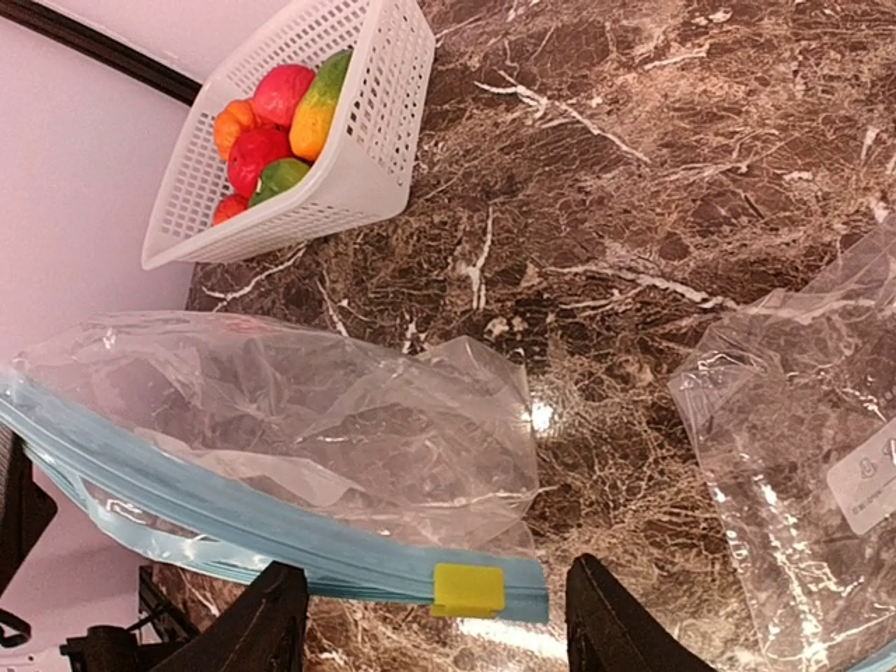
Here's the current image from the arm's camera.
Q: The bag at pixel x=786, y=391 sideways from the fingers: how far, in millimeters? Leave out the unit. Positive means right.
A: 157
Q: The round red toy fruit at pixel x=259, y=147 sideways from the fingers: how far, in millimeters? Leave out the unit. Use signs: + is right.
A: -169
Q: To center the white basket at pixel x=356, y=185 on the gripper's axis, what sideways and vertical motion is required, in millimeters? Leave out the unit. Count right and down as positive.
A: [-52, -48]
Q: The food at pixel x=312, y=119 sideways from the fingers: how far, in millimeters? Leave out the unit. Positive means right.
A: -109
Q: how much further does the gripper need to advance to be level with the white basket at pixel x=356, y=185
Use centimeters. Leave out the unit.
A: 24.6
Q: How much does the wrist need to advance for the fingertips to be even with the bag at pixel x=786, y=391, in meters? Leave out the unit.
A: 0.086
